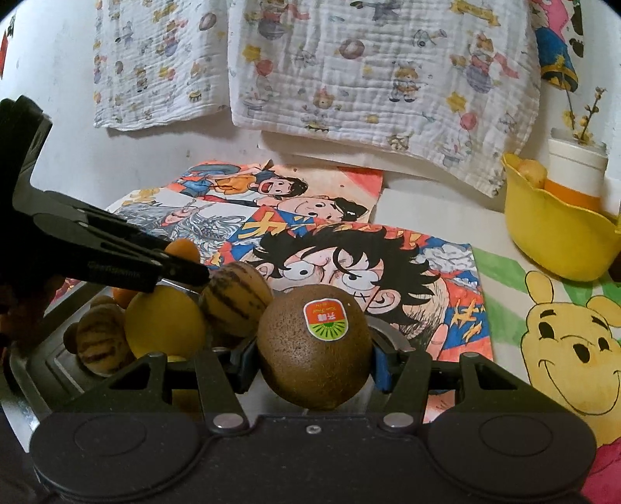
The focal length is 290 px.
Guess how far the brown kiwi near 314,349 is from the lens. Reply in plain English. The depth of the brown kiwi near 314,349 is 4.1 in.
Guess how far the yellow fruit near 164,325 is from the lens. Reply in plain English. The depth of the yellow fruit near 164,325 is 5.9 in.
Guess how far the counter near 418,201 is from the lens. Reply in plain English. The depth of the counter near 418,201 is 16.0 in.
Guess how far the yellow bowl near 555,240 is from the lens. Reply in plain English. The depth of the yellow bowl near 555,240 is 8.9 in.
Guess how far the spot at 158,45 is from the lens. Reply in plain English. The depth of the spot at 158,45 is 15.8 in.
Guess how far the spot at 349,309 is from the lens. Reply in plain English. The depth of the spot at 349,309 is 4.6 in.
